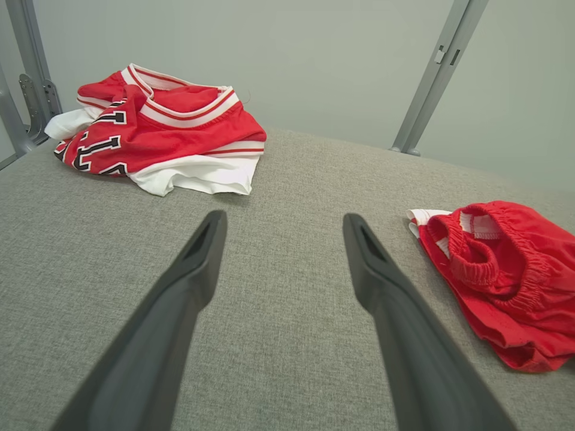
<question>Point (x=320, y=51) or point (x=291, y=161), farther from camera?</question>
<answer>point (x=320, y=51)</answer>
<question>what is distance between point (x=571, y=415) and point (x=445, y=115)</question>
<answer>0.658 m</answer>
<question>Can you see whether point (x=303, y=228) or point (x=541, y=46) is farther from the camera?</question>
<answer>point (x=541, y=46)</answer>
